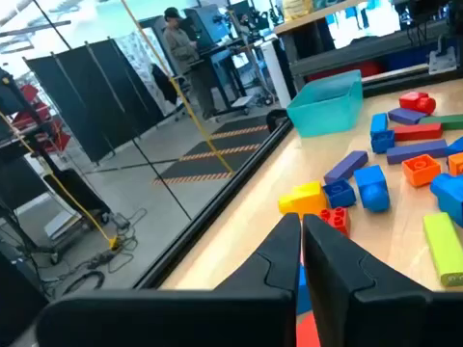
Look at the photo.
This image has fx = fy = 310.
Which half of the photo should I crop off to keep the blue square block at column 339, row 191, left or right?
left
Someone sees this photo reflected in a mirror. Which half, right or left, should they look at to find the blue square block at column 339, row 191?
left
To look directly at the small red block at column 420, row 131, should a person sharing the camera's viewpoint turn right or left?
right
